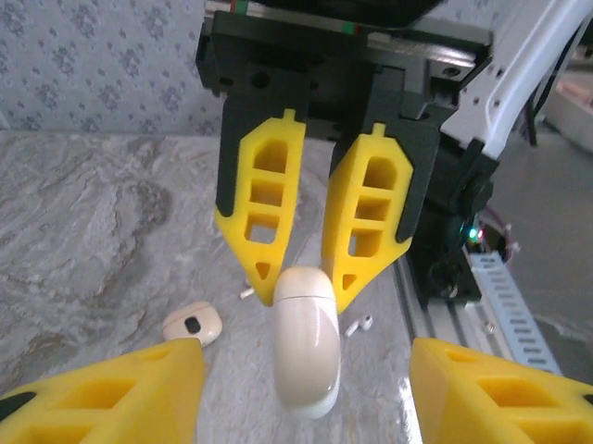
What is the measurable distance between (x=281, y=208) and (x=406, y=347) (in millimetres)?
294

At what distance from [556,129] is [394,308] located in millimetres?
564

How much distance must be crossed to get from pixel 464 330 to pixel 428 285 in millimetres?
58

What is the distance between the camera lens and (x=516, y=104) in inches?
12.95

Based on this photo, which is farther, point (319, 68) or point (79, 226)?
point (79, 226)

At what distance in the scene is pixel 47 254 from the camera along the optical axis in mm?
429

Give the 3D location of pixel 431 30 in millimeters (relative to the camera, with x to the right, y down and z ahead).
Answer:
(42, -62, 116)

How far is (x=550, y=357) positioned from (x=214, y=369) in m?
0.33

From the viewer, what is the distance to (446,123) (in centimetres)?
35.6

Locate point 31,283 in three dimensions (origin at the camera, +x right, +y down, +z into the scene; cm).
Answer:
(-29.8, 6.8, 39.9)

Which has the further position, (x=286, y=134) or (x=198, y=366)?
(x=286, y=134)

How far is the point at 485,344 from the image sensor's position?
0.36 metres

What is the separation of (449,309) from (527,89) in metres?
0.23

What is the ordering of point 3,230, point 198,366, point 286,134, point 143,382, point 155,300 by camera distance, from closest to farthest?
point 143,382, point 198,366, point 286,134, point 155,300, point 3,230

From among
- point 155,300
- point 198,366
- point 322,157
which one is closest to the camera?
point 198,366

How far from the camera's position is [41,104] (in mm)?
685

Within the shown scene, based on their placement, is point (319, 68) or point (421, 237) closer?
point (319, 68)

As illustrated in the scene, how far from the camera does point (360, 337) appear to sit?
0.36 meters

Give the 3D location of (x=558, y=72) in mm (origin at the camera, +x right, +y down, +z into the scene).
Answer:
(452, -264, 632)

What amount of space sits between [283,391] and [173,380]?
0.04m

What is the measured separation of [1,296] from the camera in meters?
0.39

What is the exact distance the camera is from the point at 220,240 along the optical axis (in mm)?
456

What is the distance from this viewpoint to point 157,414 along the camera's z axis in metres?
0.07
